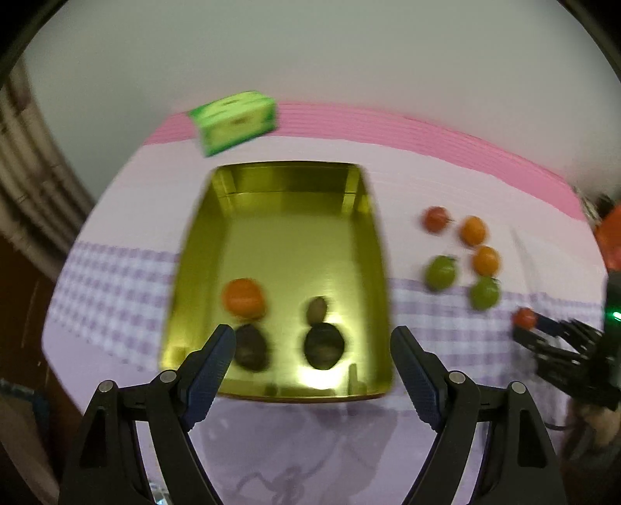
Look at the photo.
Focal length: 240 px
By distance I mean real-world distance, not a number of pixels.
Checking: how far is the spot at [169, 235] from the spot at [348, 101]? Round it. 43 centimeters
Which is more close to camera, the spot at [273, 301] or the spot at [169, 235]? the spot at [273, 301]
depth from camera for the spot at [413, 165]
Round it. 34 centimeters
Is the spot at [439, 250] nearer than 20 centimeters to the camera or not? Return a boolean. false
Need depth of the spot at [308, 161] from the camera. Round it. 26 centimeters
How far does the spot at [354, 288] lie from the point of view of this shot? Round it. 23 centimeters
how far away is the spot at [348, 101] from the camera in this shot
Round it. 42 centimeters
